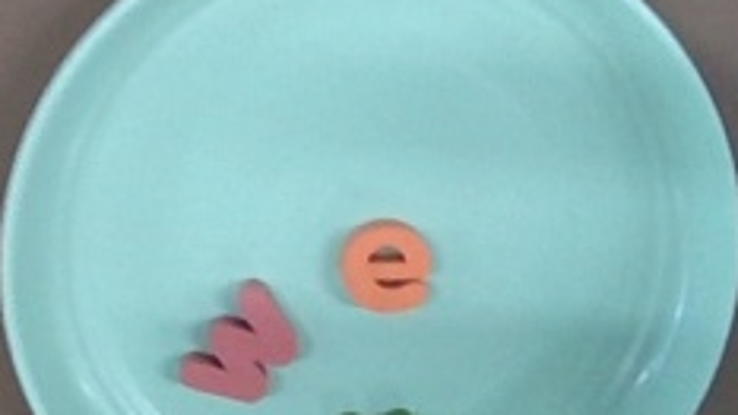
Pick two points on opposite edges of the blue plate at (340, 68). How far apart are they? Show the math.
True size ≈ 19.6 cm
Opposite edges: (37, 411), (704, 89)
Size in pixels = √((704 - 37)² + (411 - 89)²) = 741 px
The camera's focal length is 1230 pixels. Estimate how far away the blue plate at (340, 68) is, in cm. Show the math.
Distance from the camera = focal length · true size / size in pixels = 1230 · 19.6 / 741 = 32.5 cm
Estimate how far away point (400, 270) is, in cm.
34.5
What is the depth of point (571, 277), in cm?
35.0
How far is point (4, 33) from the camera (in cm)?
33.5
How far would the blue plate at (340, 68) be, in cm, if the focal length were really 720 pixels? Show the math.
Distance from the camera = focal length · true size / size in pixels = 720 · 19.6 / 741 = 19.0 cm
